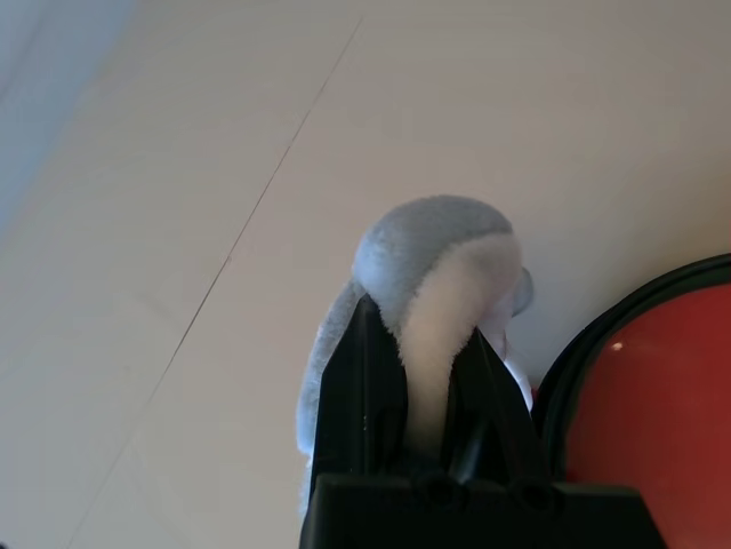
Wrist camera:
Checking: how far is point (649,349) from my camera right now? Give it in cm. ~17.9 cm
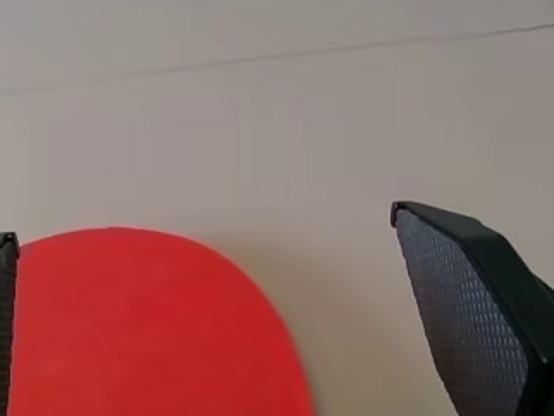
Checking: how far is point (2,336) from my camera right now? Give it in cm. ~11.7 cm
